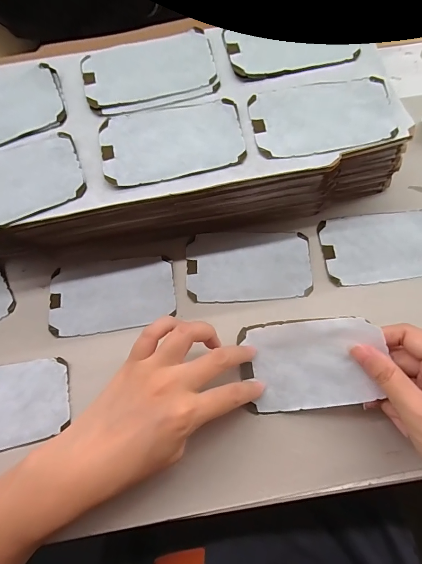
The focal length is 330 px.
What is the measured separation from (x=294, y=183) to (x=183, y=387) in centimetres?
19.8

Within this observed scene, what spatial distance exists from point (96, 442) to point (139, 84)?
304mm

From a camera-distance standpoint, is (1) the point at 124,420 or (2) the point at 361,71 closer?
(1) the point at 124,420

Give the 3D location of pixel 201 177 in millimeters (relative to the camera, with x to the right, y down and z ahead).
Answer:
(-8, -87, 276)

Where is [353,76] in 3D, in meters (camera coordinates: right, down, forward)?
(0.130, -0.188, 0.300)

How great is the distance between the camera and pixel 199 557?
0.32m

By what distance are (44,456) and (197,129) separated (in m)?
0.28

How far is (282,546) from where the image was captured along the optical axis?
0.33 meters

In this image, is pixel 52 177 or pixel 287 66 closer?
pixel 52 177

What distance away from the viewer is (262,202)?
31.5 centimetres

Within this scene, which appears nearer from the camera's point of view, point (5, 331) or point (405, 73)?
point (5, 331)

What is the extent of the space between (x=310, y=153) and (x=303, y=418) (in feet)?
0.73

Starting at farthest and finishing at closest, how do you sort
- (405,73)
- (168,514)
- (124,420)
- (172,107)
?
(405,73) → (172,107) → (168,514) → (124,420)

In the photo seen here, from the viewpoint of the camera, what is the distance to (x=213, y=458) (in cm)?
27.3

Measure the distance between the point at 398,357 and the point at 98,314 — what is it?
0.26 meters

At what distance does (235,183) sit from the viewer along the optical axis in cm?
27.5

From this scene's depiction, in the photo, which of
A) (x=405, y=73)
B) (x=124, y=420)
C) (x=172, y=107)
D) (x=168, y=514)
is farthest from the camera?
(x=405, y=73)

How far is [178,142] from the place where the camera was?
286 millimetres

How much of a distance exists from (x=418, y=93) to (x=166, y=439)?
451 mm

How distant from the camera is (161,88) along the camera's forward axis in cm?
30.6

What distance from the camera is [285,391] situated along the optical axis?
0.919ft

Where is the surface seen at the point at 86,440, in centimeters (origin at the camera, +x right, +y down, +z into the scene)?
(-8.4, 10.6, 22.1)

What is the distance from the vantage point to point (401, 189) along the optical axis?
344 millimetres
